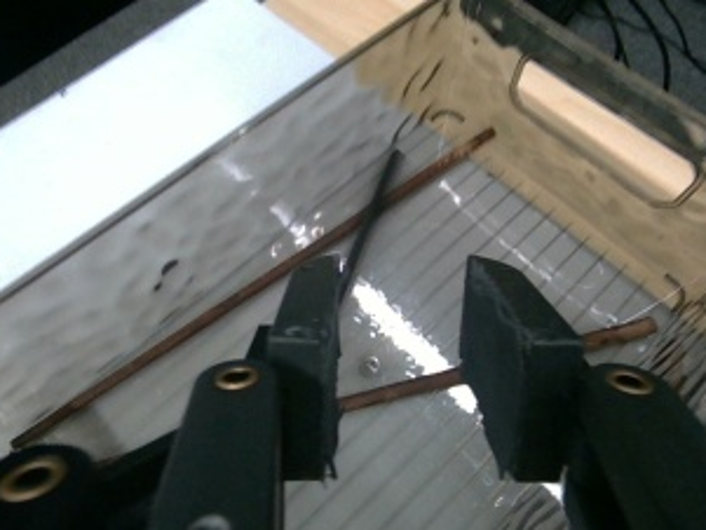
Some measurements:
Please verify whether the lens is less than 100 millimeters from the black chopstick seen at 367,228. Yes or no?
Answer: no
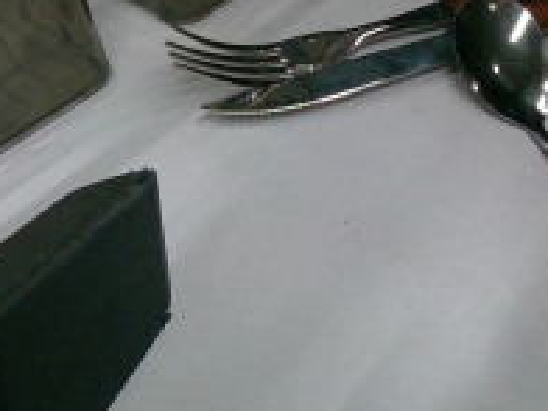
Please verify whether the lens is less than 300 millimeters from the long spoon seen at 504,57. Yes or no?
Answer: yes
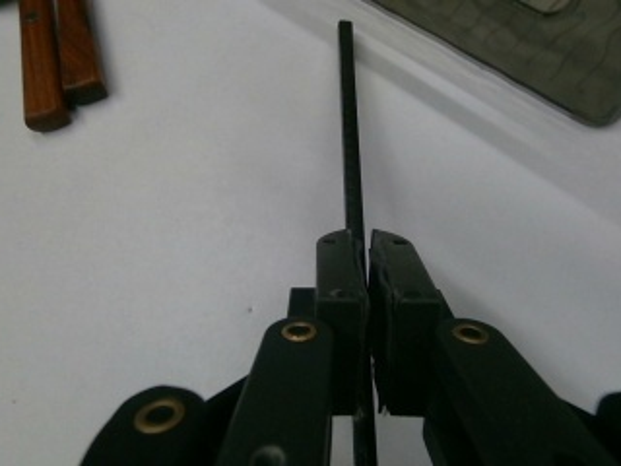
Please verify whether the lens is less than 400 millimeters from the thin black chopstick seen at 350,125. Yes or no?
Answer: yes
